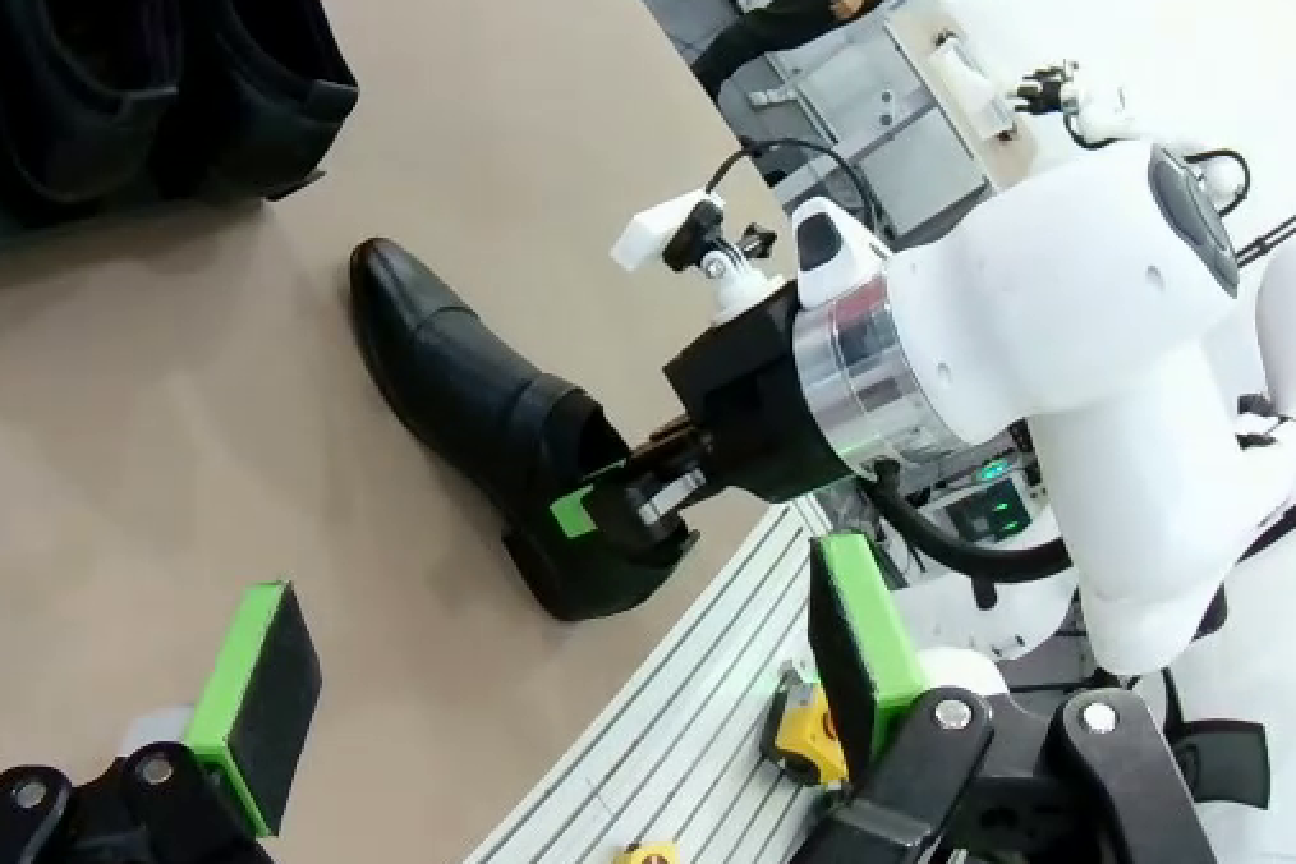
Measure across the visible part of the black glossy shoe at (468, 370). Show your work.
Actual span ~ 27.2 cm
Edges: (369, 241), (642, 599)
Apparent span = sqrt((642 - 369)**2 + (599 - 241)**2) = 450 px
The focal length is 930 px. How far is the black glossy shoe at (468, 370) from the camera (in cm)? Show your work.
Distance from the camera = focal length * actual span / apparent span = 930 * 27.2 / 450 = 56.2 cm
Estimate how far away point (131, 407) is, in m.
0.44
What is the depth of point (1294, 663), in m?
2.23
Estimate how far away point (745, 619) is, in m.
0.90
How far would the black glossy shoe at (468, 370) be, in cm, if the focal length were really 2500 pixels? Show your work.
Distance from the camera = focal length * actual span / apparent span = 2500 * 27.2 / 450 = 151.1 cm
